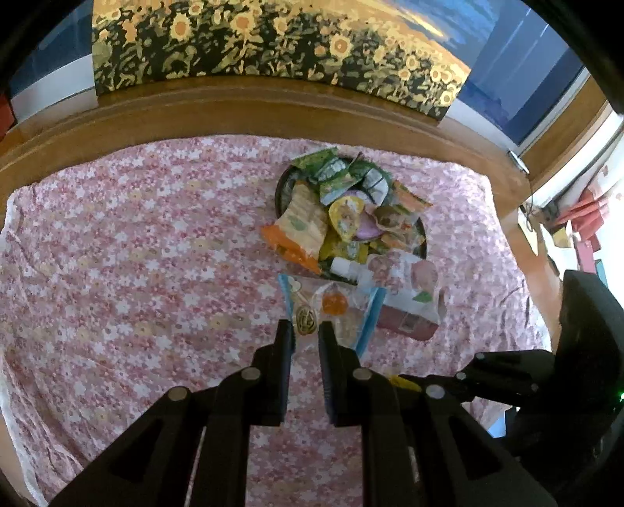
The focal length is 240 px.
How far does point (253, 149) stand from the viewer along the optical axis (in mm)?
230

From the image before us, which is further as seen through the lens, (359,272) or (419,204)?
(419,204)

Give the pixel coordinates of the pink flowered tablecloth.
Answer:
[137, 273]

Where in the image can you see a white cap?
(343, 267)

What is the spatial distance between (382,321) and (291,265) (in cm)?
8.9

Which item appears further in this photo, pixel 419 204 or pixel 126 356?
pixel 419 204

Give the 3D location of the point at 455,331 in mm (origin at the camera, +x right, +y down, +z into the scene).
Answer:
(178, 76, 225)

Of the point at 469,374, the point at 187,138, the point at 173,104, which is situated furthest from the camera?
the point at 187,138

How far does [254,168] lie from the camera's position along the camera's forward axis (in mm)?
230

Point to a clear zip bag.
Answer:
(338, 312)

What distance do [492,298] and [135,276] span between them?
0.43 metres

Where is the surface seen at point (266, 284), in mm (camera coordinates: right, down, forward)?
(-28, 15, 192)

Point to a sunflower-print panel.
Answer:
[273, 47]

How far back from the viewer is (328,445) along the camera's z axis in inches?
5.73

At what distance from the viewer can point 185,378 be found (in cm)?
14.3

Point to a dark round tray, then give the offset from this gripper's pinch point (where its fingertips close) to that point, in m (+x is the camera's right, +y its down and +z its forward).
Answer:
(280, 195), offset (-0.020, -0.101, 0.087)

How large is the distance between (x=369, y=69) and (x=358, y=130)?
0.09m

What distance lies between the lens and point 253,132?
0.23m

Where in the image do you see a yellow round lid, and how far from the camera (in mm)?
(345,218), 205 mm

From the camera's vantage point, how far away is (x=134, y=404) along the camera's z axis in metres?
0.12

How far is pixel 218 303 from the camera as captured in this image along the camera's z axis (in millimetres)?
174

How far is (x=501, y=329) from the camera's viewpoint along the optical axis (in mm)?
244

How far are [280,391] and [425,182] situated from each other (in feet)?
1.14
